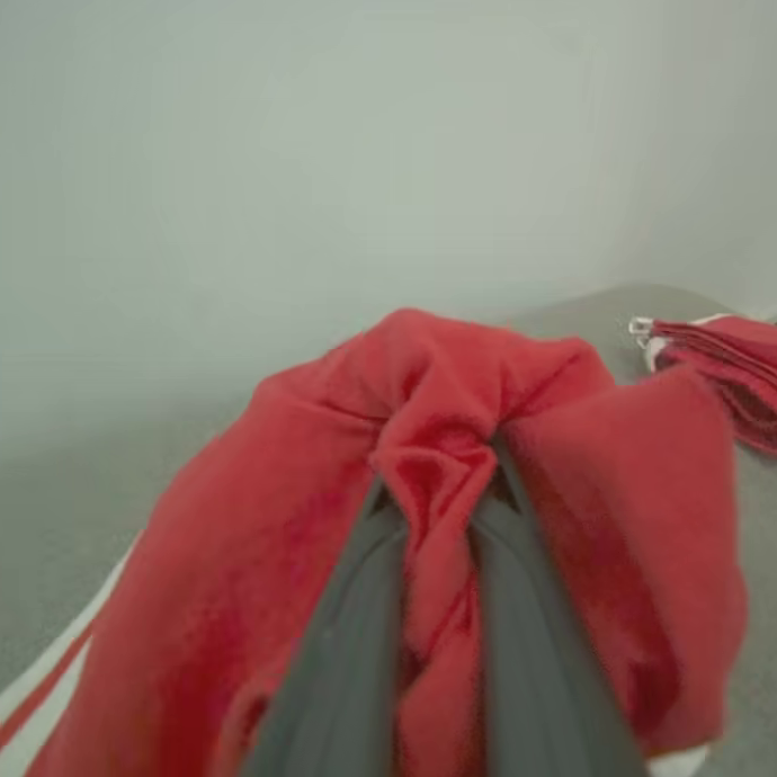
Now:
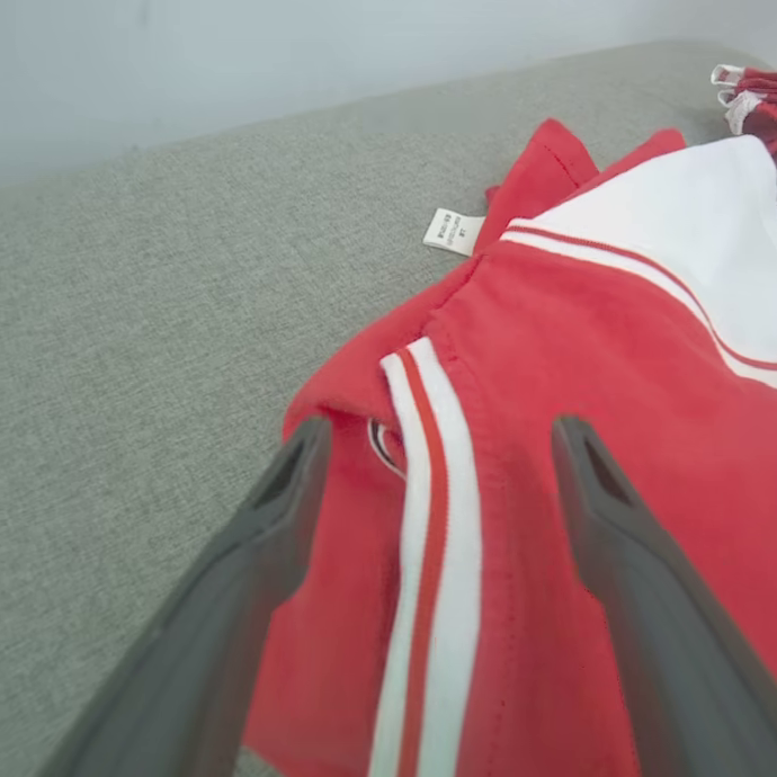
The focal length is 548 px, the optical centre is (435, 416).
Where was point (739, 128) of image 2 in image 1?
[652, 365]
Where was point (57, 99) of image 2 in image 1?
[129, 365]
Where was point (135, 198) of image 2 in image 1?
[159, 450]
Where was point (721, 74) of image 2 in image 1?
[636, 325]
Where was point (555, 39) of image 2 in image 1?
[533, 289]
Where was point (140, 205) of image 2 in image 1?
[161, 455]
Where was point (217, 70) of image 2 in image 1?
[252, 337]
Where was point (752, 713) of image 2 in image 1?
on the gripper
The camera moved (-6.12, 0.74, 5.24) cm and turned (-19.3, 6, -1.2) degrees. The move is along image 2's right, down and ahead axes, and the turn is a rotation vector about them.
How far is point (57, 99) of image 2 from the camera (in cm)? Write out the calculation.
Same point in image 1: (129, 365)
Lens distortion: too large to triangulate
Estimated depth ~ 33.0 cm
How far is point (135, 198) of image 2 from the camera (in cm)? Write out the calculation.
Same point in image 1: (159, 450)
Lens distortion: small
Without the rotation = (159, 450) rotated by (19.3, -6, 1.2) degrees = (71, 250)
Parallax in x = 71 - 135 = -64 px
Pixels from centre = 71 - 435 = -364 px
Depth = (focal length * move right - pixels from centre * move ahead) / parallax = (548 * (-6.12) - (-364) * 5.24) / (-64) = (-3353.76 - (-1907.36)) / (-64) = -1446.4 / (-64) = 22.6 cm
